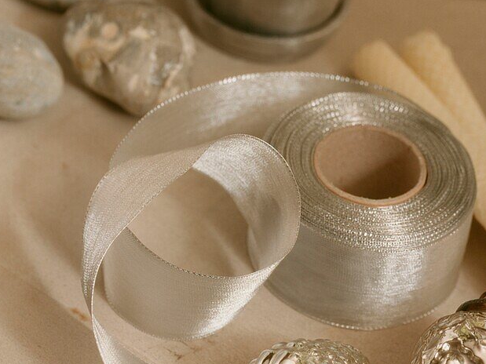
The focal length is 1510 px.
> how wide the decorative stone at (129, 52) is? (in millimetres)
58 mm.
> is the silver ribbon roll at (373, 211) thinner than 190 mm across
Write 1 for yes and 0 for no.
1
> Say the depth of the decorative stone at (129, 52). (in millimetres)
662 mm.
